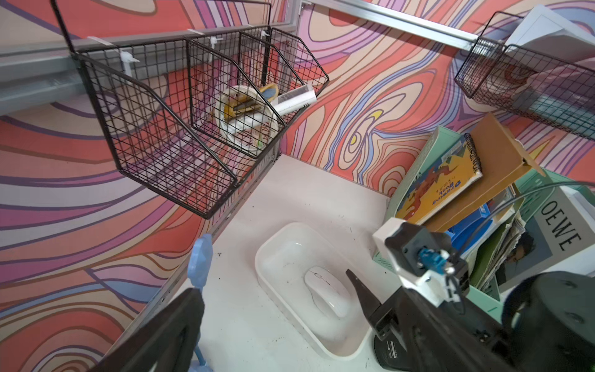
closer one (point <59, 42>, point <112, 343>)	Point <59, 42>.
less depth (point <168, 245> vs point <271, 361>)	Point <271, 361>.
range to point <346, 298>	44.1 cm.
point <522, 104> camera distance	40.6 cm.
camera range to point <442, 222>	43.7 cm.
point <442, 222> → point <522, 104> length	26.1 cm.
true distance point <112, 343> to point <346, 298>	43.6 cm.
